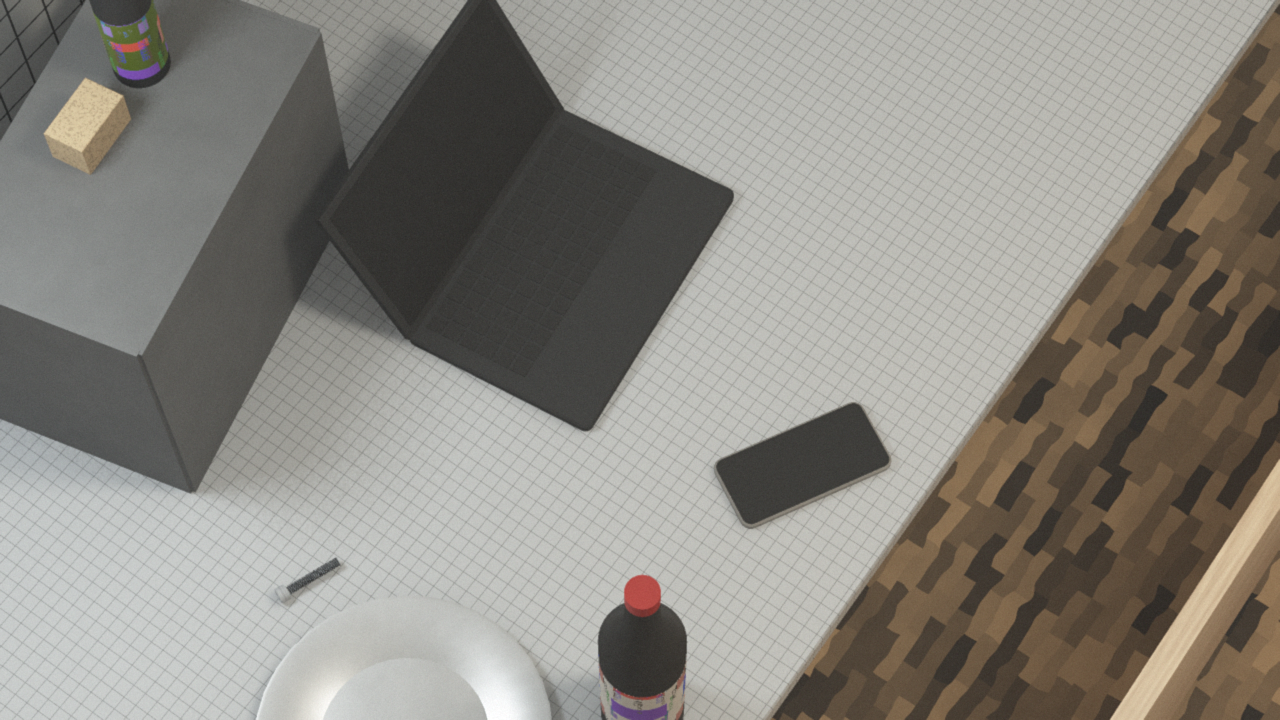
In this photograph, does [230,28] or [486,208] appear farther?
[486,208]

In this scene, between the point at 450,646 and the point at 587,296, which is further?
the point at 587,296

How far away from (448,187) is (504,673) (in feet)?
1.582

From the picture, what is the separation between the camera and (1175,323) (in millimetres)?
3218

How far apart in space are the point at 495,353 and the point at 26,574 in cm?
48.8

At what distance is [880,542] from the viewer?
2.429 m

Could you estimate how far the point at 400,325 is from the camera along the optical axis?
2495 millimetres

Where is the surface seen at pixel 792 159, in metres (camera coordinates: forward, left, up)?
(2.613, -0.154, 0.203)

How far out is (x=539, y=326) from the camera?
8.253 feet

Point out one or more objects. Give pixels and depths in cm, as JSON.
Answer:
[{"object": "laptop", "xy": [517, 225], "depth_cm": 256.5}, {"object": "bolt", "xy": [305, 580], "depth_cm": 240.1}]

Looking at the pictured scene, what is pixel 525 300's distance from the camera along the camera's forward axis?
2528mm

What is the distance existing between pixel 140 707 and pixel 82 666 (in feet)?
0.227

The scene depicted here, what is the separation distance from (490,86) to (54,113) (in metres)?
0.445

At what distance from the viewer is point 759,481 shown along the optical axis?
244.8 cm

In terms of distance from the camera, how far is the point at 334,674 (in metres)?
2.364

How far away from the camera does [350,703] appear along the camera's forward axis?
2355mm

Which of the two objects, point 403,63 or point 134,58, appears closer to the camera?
point 134,58

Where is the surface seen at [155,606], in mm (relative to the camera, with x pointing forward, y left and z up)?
(2401, 450, -229)
